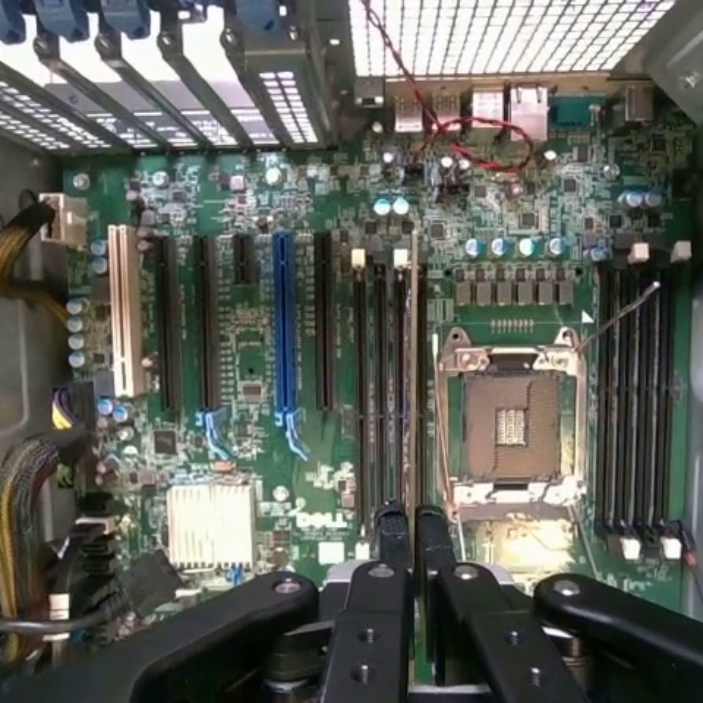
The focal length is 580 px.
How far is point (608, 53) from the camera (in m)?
0.232
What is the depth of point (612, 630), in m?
0.091
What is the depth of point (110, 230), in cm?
28.3
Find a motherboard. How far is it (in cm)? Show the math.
Location: (318, 337)
Edge pixels: (70, 341), (688, 354)
Size in pixels = √((688 - 70)² + (354 - 341)²) = 618 px
Actual size ≈ 31.7 cm
Distance from the camera = focal length × actual size / size in pixels = 580 × 31.7 / 618 = 29.8 cm
